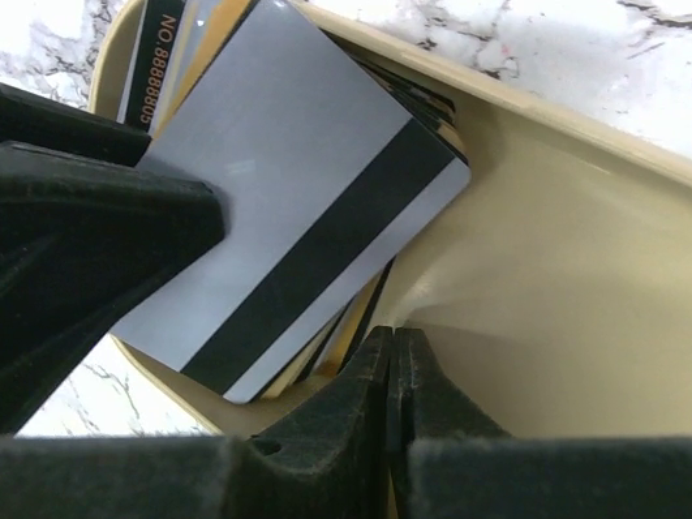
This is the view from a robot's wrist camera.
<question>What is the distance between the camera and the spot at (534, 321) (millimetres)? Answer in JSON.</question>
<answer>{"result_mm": 134}</answer>
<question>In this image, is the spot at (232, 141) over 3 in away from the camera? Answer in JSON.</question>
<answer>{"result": true}</answer>
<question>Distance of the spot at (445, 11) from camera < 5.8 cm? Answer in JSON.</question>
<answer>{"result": false}</answer>
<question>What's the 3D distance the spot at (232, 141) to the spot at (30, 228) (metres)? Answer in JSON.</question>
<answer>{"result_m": 0.04}</answer>
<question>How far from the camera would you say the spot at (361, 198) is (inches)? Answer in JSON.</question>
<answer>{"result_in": 5}</answer>
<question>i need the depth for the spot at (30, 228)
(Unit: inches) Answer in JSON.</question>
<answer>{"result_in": 4}</answer>
